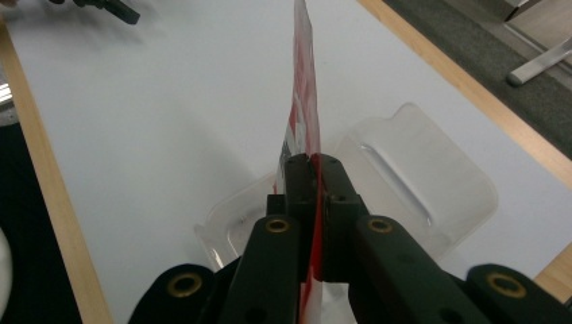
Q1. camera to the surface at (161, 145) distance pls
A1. The distance between the lens and the surface at (161, 145) is 366 mm.

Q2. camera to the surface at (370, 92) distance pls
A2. The distance between the lens and the surface at (370, 92) is 411 mm.

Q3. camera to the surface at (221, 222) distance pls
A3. The distance between the lens and the surface at (221, 222) is 329 mm.

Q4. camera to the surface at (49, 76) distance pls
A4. The distance between the lens and the surface at (49, 76) is 404 mm.

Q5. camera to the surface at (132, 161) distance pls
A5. The distance between the lens and the surface at (132, 161) is 355 mm.

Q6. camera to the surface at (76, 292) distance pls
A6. The distance between the lens and the surface at (76, 292) is 296 mm.

